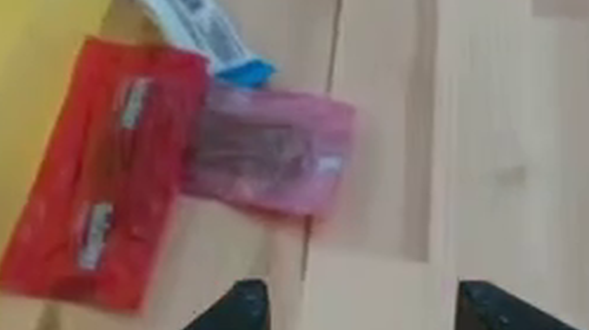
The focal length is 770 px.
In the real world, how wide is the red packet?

About 53 millimetres

